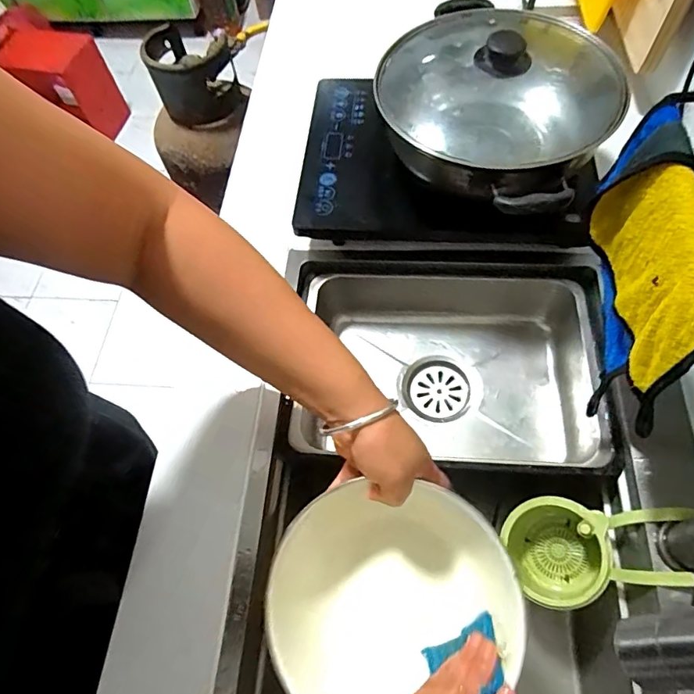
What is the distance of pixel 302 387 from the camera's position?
374 mm

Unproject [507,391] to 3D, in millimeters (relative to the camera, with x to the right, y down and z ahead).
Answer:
(205, 57, 603)

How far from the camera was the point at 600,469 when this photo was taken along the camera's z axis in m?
0.464

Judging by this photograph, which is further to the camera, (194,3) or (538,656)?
(194,3)

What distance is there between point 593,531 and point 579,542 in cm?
7.1

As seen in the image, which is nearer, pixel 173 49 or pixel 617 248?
pixel 617 248

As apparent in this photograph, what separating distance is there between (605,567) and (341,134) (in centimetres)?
58.8

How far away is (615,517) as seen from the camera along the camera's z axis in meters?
0.449

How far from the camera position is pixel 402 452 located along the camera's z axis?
35.7cm

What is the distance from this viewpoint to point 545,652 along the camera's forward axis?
21.83 inches

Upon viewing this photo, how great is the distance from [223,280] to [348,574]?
289 millimetres

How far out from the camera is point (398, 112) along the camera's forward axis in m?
0.519

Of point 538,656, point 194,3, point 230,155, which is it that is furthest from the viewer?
point 194,3

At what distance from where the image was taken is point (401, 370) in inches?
25.00

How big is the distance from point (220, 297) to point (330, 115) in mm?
416

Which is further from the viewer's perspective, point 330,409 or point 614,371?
point 614,371

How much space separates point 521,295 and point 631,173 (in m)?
0.264

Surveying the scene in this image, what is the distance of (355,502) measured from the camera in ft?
1.407

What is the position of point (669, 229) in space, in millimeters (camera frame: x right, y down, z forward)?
(223, -81, 326)

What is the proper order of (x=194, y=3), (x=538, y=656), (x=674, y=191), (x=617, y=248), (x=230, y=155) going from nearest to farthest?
1. (x=674, y=191)
2. (x=617, y=248)
3. (x=538, y=656)
4. (x=230, y=155)
5. (x=194, y=3)

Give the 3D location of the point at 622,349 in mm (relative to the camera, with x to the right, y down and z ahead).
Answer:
(238, 3, 407)

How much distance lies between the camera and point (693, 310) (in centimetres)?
29.2

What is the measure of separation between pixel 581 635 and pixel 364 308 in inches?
18.63
